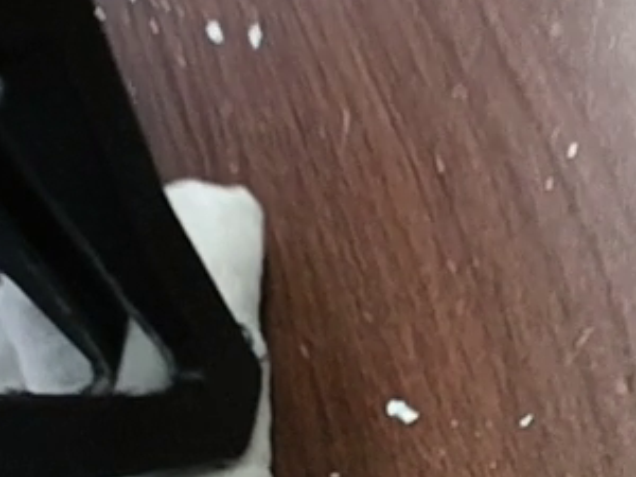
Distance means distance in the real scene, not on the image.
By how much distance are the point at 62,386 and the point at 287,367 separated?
0.125 ft

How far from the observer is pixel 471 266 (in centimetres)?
10.9

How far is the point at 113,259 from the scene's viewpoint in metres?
0.081

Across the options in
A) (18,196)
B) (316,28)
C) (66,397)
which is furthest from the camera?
(316,28)

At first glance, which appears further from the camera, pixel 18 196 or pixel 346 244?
pixel 346 244

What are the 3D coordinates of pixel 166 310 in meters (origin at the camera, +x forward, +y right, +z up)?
(0.087, -0.019, -0.009)

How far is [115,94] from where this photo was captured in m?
0.073

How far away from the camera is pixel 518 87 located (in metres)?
0.112

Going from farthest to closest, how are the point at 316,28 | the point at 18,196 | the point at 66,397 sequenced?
the point at 316,28 → the point at 18,196 → the point at 66,397

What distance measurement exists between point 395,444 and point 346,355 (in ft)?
0.054

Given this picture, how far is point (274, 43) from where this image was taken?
0.134m

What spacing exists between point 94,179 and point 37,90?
13mm

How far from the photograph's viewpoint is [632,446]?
0.093 m

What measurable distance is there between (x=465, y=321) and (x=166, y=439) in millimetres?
50

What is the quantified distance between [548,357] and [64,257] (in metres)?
0.071

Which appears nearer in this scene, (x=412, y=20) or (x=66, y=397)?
(x=66, y=397)

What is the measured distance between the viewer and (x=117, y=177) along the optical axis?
0.076 meters

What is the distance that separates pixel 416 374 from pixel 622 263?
1.41 inches

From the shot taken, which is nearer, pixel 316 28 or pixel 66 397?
pixel 66 397

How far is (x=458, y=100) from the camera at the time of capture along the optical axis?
0.116 metres

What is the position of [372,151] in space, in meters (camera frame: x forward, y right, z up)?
(0.120, 0.009, 0.015)

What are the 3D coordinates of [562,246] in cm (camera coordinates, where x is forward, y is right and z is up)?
(10.4, 3.7, -0.1)

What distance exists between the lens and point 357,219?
0.119m
